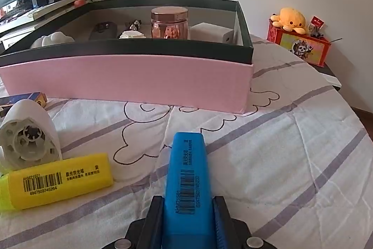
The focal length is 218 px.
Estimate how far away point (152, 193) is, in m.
0.126
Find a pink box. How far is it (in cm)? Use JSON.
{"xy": [128, 81], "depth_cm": 17.2}
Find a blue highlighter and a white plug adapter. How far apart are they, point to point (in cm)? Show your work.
Blue highlighter: pixel (187, 186), depth ≈ 11.5 cm
White plug adapter: pixel (26, 142), depth ≈ 12.8 cm
Gap in the image plane ≈ 12.1 cm
Depth gap = 12.8 - 11.5 = 1.3 cm
Straight-line distance = sqrt(gap in the image plane^2 + depth gap^2) = sqrt(12.1^2 + 1.3^2) = 12.2 cm
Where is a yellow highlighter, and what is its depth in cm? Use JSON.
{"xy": [50, 182], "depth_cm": 11.4}
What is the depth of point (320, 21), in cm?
93.0
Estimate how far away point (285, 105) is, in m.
0.184
